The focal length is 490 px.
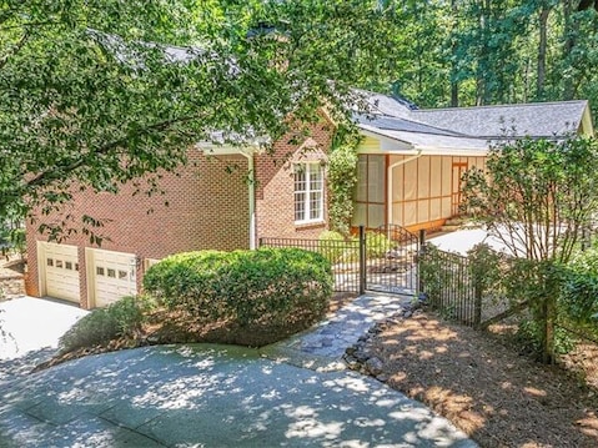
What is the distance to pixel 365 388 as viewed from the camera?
21.2 ft

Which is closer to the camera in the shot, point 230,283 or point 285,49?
point 285,49

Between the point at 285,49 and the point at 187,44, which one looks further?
the point at 187,44

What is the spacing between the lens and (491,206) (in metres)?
7.28

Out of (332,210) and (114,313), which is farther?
(332,210)

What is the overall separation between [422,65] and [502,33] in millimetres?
6028

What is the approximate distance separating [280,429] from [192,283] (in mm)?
4050

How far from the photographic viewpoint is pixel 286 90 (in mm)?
5262

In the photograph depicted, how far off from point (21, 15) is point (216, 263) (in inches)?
207

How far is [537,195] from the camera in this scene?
6711 millimetres

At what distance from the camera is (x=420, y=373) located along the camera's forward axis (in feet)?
21.3

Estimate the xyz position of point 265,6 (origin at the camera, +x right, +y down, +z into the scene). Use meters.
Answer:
(-0.39, -2.53, 5.75)

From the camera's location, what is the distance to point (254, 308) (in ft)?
28.3

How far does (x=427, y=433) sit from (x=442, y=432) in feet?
0.55

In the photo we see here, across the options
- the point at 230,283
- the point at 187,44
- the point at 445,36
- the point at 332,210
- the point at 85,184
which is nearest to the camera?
the point at 85,184

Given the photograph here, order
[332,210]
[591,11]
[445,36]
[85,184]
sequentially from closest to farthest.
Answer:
[85,184]
[332,210]
[591,11]
[445,36]

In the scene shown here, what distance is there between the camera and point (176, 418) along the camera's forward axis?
20.0 ft

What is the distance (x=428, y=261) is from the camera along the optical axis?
8.95 m

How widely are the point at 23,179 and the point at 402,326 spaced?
19.3 feet

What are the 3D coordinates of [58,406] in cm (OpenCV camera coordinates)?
(-330, 250, 693)

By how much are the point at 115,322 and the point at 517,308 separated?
24.9 ft

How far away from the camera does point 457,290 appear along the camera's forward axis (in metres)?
8.18

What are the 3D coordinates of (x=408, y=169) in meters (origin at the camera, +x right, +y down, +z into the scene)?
(3.90, -1.95, 17.18)
